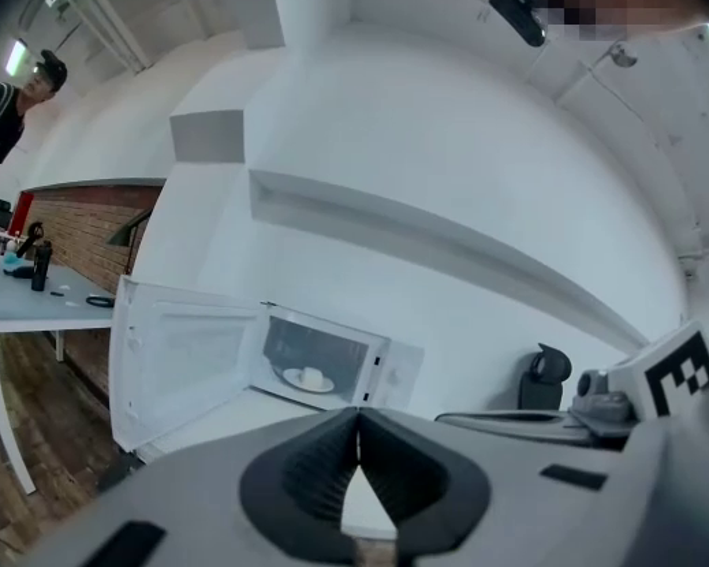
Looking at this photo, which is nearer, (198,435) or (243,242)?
(198,435)

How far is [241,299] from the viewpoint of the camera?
0.394 meters

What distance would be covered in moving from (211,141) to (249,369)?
87.8 cm

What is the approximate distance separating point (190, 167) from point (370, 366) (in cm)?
107.7

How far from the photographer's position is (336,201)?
835mm

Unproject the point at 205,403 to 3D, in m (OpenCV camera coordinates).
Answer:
(-0.307, 0.236, 0.326)

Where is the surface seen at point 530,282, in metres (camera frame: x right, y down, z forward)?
(0.873, -0.027, 0.835)

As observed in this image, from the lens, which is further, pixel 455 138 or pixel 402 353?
pixel 455 138

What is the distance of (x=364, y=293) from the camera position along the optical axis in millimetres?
818

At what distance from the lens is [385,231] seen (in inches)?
33.69

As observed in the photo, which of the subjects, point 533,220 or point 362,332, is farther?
point 533,220

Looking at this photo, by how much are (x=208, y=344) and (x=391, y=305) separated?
0.640 metres

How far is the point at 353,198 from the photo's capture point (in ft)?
2.565

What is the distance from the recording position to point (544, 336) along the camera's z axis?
79.6 centimetres

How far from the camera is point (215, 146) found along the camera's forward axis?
0.678 meters

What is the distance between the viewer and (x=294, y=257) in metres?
0.837

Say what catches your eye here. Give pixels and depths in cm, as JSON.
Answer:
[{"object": "plate", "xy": [293, 376], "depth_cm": 55.0}]

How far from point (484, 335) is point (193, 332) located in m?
0.996
